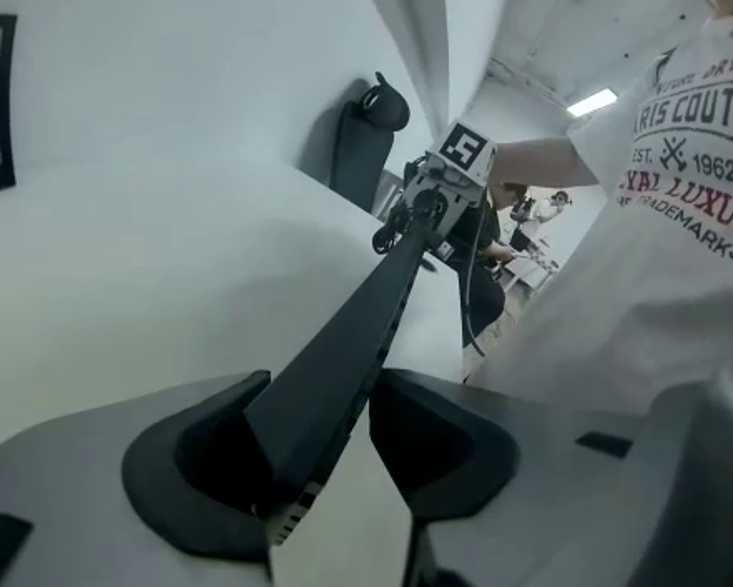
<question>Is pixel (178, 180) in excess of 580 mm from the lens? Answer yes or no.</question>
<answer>no</answer>
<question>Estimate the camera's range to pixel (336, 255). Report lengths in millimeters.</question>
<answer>385</answer>
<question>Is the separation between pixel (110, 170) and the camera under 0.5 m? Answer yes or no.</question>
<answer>yes</answer>
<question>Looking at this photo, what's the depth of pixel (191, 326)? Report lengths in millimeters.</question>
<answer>173</answer>
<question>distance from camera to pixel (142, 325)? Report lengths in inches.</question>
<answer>6</answer>
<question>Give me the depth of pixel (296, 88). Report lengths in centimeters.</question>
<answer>49</answer>
